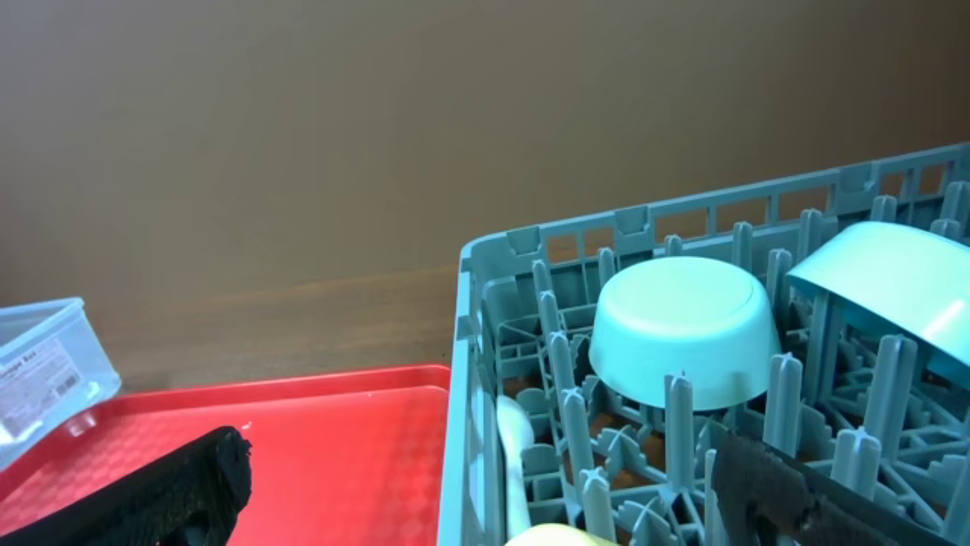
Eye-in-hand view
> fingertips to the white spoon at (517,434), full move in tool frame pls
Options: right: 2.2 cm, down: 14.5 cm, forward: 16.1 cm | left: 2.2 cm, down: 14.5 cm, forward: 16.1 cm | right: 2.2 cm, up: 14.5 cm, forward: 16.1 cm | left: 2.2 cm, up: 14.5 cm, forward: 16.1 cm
right: 2.2 cm, down: 14.5 cm, forward: 16.1 cm
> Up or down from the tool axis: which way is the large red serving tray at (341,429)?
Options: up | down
down
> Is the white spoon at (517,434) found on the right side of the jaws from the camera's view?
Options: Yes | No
Yes
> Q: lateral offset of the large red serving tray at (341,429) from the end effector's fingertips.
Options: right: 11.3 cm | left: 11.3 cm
left: 11.3 cm
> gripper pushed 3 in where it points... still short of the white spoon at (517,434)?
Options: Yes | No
Yes
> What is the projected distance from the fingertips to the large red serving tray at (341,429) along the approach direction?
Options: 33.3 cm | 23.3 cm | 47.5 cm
23.3 cm
